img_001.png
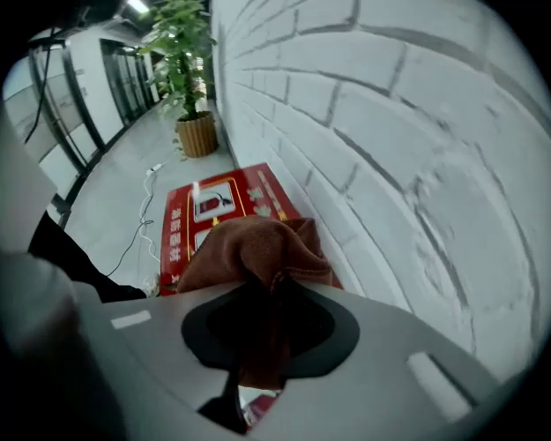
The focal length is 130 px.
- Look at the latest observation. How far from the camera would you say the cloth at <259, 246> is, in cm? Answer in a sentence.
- From the look of it, the cloth at <259, 246> is 9.4 centimetres from the camera.
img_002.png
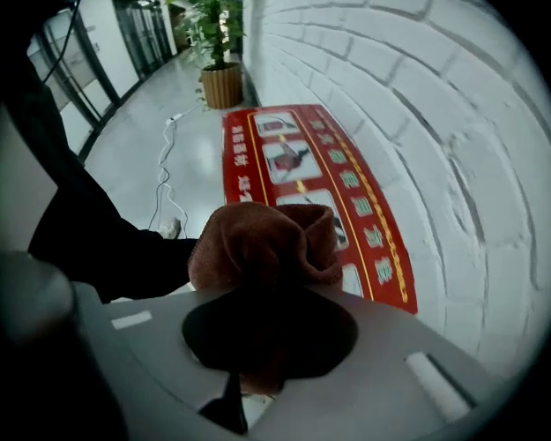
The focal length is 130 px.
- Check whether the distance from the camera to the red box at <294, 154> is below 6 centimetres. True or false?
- false
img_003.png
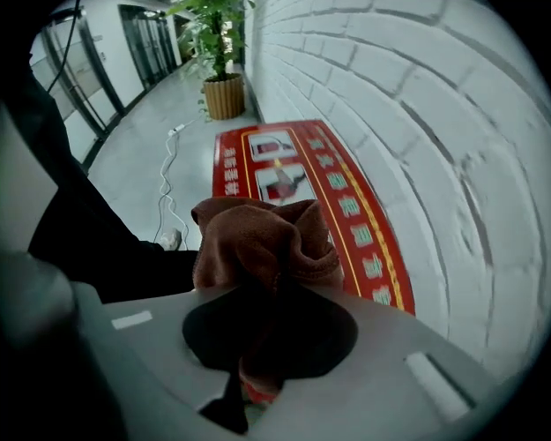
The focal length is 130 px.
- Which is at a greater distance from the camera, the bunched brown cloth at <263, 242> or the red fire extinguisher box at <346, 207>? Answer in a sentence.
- Of the pair the bunched brown cloth at <263, 242> and the red fire extinguisher box at <346, 207>, the one farther out is the red fire extinguisher box.
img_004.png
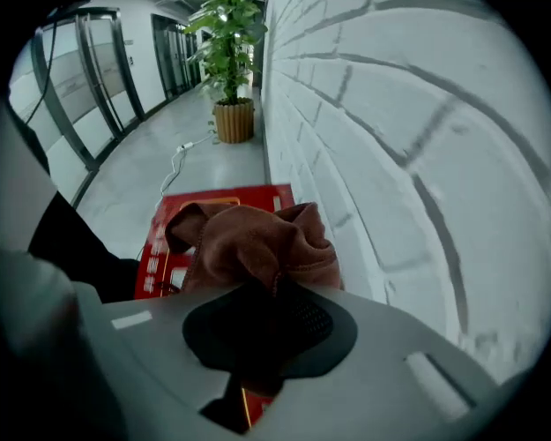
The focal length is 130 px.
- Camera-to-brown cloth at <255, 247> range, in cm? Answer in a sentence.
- The distance between the lens and the brown cloth at <255, 247> is 9.9 centimetres.
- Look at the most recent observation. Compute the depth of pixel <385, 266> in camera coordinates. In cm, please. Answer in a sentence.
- Relative to the camera, pixel <385, 266> sits at a depth of 8.8 centimetres.
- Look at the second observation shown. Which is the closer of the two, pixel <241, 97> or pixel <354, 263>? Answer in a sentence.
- Weighing pixel <241, 97> against pixel <354, 263> for camera distance, the nearer is pixel <354, 263>.
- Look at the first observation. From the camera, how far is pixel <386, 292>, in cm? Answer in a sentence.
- The distance between the lens and pixel <386, 292> is 12.3 centimetres.
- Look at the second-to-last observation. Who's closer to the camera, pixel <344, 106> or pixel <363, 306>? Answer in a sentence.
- Of pixel <344, 106> and pixel <363, 306>, the lower depth value goes to pixel <363, 306>.
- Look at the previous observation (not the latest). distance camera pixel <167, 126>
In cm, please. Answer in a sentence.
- From the look of it, pixel <167, 126> is 103.1 centimetres from the camera.
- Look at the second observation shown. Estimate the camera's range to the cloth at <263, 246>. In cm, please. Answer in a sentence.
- The cloth at <263, 246> is at a depth of 9.5 centimetres.
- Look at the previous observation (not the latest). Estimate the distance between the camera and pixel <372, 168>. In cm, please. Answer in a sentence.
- Along the camera's viewing axis, pixel <372, 168> is 18.4 centimetres out.
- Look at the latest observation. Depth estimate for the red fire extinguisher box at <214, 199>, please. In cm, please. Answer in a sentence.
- The red fire extinguisher box at <214, 199> lies at roughly 15.4 centimetres from the camera.
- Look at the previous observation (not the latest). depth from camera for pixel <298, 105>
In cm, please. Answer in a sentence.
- Along the camera's viewing axis, pixel <298, 105> is 35.9 centimetres out.
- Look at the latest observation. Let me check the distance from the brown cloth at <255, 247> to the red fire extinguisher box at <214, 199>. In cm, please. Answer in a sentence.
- Between the brown cloth at <255, 247> and the red fire extinguisher box at <214, 199>, the distance is 9.3 centimetres.
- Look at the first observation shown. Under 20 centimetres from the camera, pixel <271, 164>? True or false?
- false
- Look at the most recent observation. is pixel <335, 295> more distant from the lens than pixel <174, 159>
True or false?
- false
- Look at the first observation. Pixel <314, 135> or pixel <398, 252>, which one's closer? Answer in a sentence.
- Weighing pixel <398, 252> against pixel <314, 135> for camera distance, the nearer is pixel <398, 252>.
